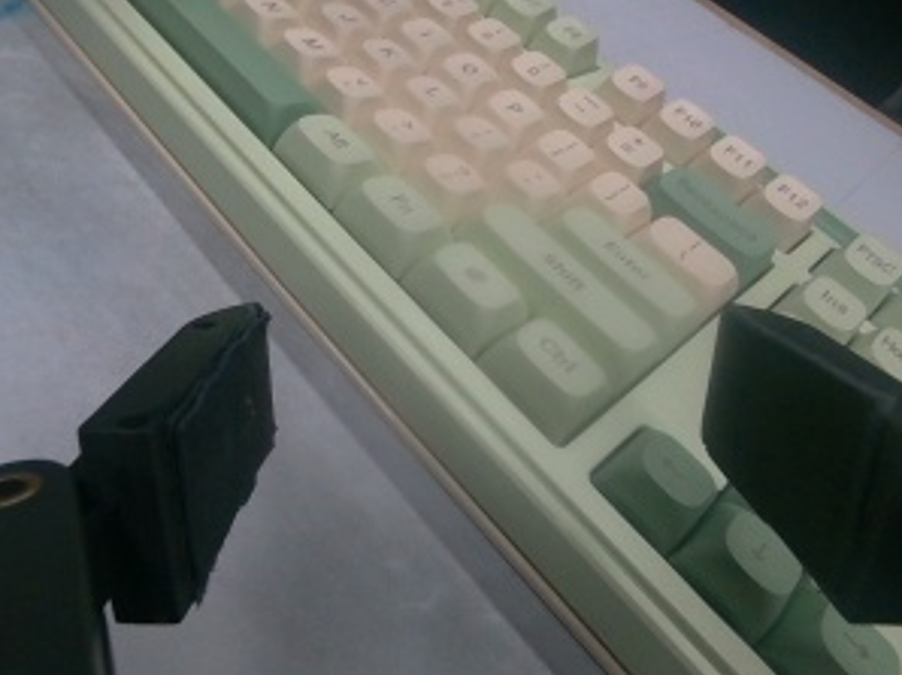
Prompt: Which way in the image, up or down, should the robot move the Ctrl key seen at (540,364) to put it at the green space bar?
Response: up

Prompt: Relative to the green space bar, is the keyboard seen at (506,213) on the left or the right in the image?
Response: right

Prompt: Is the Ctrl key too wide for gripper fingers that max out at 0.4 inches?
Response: yes

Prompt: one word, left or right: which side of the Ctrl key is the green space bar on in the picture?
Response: left

